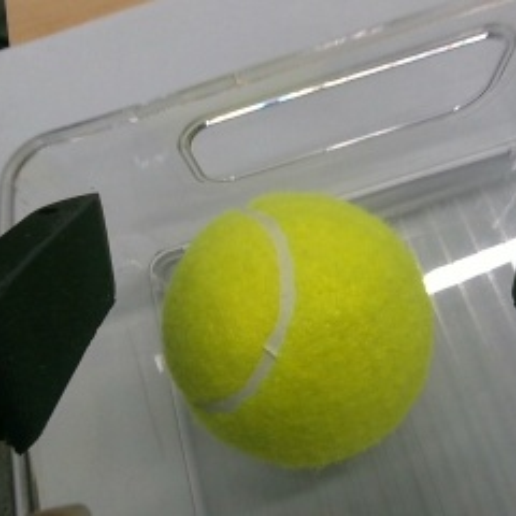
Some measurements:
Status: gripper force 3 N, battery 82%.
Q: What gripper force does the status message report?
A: The status message reports a gripper force of 3 N.
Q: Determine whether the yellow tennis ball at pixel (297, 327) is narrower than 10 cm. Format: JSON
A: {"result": true}
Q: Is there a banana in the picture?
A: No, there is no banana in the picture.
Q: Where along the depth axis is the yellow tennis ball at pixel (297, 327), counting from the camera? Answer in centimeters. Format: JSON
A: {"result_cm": 8.8}
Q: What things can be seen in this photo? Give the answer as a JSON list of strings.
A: ["tennis ball", "clear plastic tray with a handle slot", "dark gripper finger"]
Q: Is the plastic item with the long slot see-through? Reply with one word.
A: Yes
